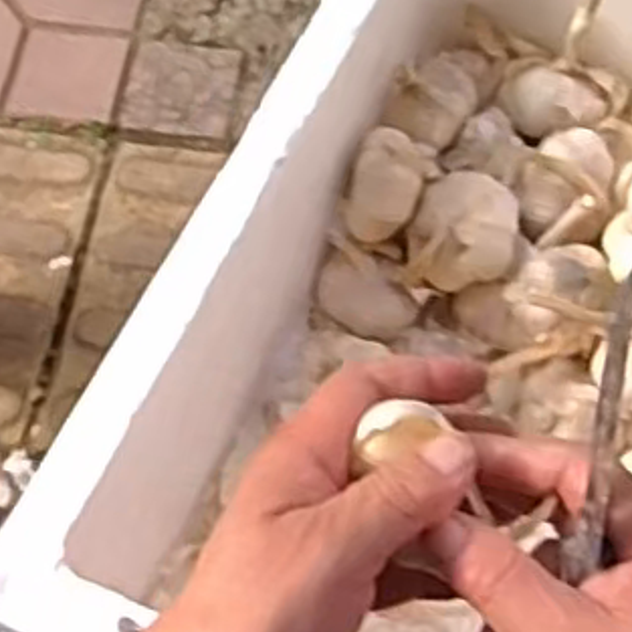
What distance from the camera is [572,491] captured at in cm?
34.6

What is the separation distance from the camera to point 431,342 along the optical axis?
25.02 inches

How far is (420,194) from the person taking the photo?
0.61 m

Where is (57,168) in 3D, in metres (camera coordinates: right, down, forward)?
(-0.222, -0.126, 1.050)

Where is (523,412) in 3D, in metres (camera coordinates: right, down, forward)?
(0.106, 0.050, 0.603)

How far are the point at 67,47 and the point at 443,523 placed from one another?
2.820 ft

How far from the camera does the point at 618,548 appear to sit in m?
0.33

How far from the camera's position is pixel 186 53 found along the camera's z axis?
3.566 feet

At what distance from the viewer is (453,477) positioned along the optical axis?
0.34 m

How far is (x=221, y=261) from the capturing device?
0.50m

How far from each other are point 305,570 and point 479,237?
1.033ft

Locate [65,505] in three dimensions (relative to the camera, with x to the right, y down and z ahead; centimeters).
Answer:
(-9.3, 7.1, 44.4)

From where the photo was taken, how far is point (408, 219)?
24.25 inches

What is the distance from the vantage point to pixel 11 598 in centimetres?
43.2
